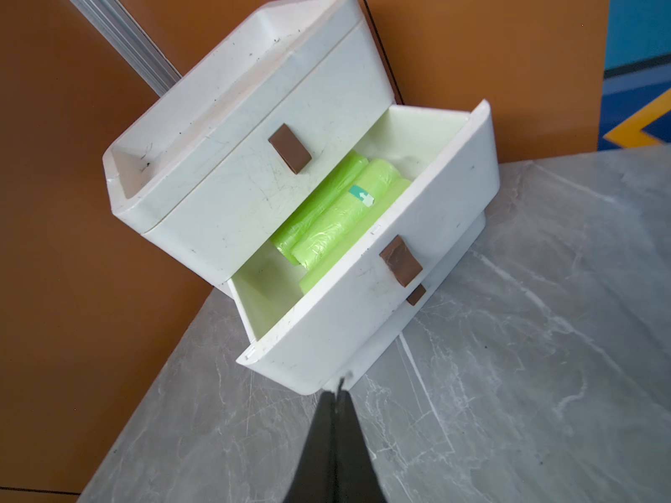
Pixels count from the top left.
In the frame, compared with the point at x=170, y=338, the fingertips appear lower.
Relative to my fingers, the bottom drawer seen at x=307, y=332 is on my left.
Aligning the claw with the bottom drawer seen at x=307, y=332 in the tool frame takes 21 mm left and 58 mm down.
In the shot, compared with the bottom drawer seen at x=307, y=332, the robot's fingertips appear lower.
